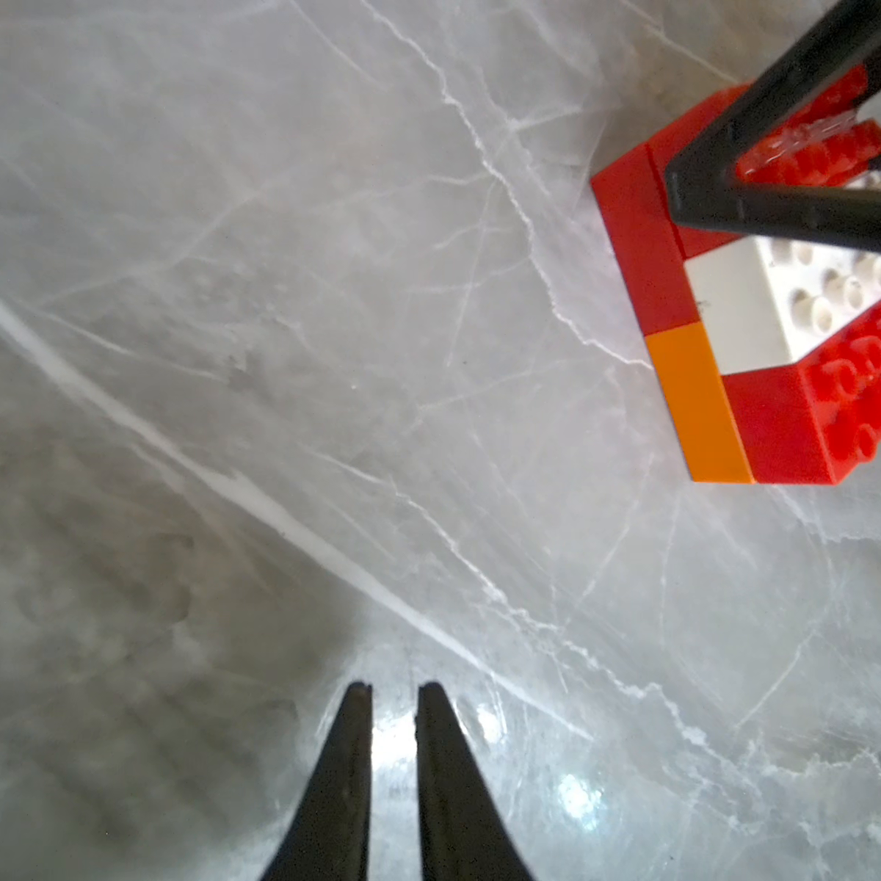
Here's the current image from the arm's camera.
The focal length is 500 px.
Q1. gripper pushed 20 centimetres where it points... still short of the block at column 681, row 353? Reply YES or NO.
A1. NO

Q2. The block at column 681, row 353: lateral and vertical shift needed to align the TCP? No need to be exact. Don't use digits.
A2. right by nine centimetres, up by four centimetres

